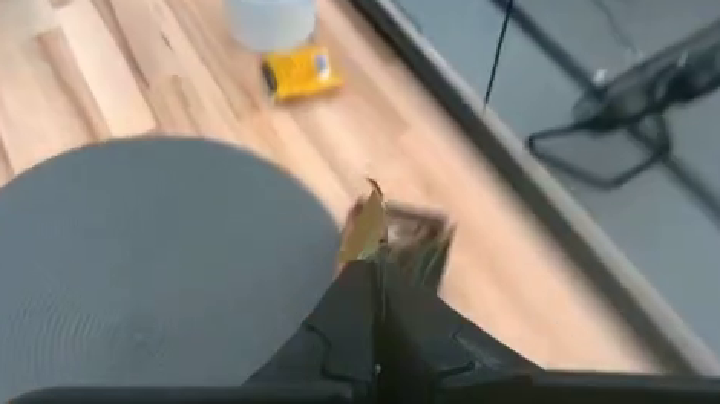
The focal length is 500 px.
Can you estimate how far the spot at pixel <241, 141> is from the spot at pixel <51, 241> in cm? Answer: 18.6
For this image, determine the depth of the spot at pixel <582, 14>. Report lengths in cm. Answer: 180.0
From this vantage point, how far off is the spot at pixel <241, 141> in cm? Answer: 46.6
